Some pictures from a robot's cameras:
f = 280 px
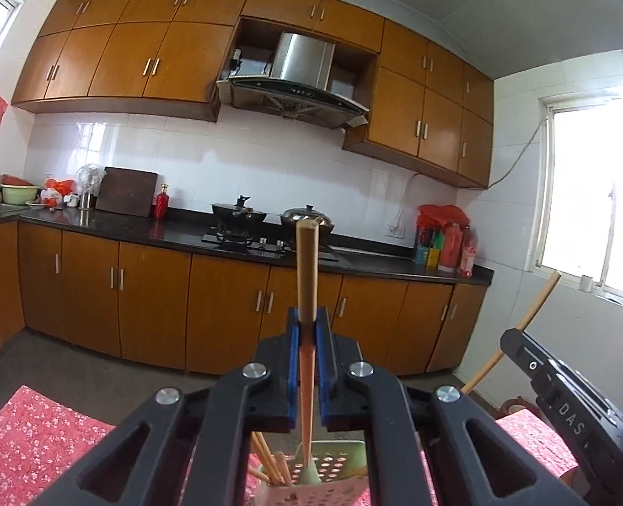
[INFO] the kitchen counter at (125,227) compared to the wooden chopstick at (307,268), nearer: wooden chopstick
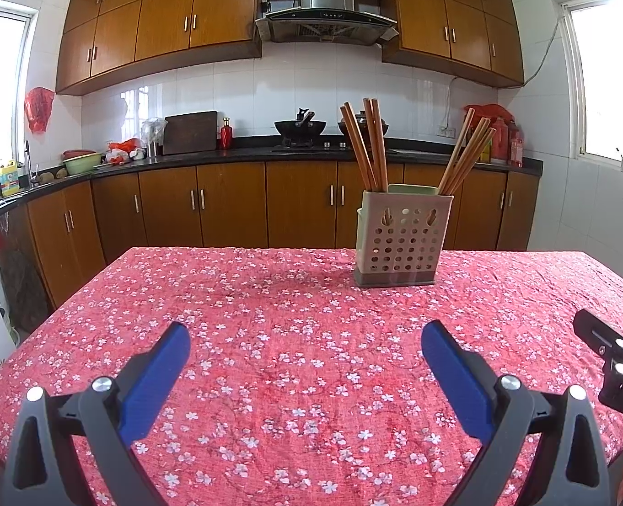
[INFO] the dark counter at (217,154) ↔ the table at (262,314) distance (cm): 140
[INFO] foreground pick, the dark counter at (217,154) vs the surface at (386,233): surface at (386,233)
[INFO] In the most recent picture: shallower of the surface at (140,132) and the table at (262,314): table at (262,314)
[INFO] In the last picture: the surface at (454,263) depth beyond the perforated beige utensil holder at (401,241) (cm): 10
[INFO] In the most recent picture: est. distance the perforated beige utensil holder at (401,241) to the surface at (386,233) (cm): 3
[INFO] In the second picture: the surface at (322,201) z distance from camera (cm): 150
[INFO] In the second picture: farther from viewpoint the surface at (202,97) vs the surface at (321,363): surface at (202,97)
